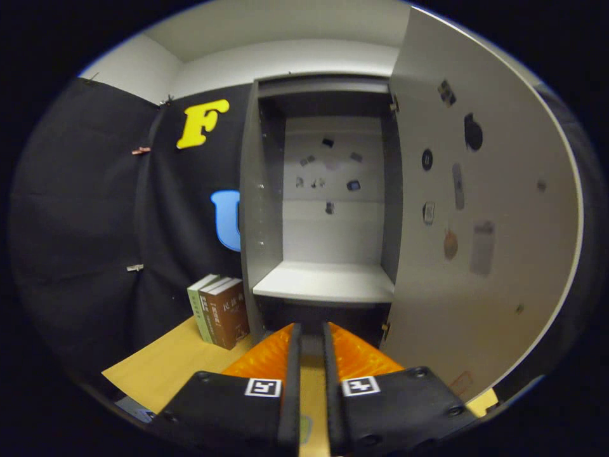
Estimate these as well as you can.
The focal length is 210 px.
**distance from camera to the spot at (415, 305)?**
0.301 m

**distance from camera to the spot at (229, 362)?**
0.499 m

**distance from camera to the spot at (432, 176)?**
0.263 m

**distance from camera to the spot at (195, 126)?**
0.805 m

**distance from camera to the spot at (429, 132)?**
0.245 m

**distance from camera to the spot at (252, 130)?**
0.432 m

